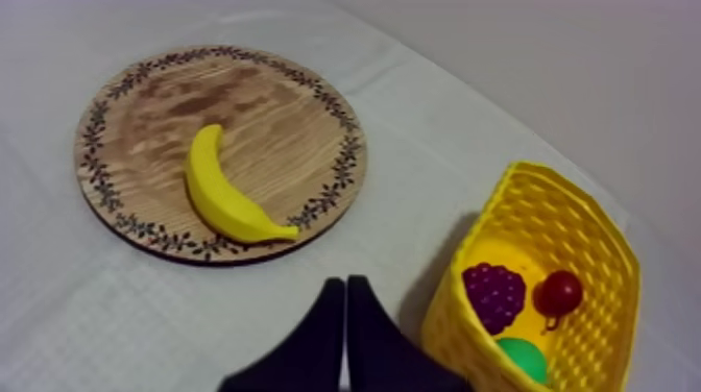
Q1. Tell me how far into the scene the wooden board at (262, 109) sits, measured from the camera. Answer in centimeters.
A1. Roughly 42.7 cm.

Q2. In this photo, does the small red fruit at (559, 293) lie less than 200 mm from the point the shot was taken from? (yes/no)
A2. no

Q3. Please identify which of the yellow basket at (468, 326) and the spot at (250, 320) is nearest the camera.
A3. the yellow basket at (468, 326)

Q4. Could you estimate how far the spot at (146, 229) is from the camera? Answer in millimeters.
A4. 294 mm or so.

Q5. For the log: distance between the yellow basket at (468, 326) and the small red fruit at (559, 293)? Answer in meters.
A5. Best guess: 0.182 m.

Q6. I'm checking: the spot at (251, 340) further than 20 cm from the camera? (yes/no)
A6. yes

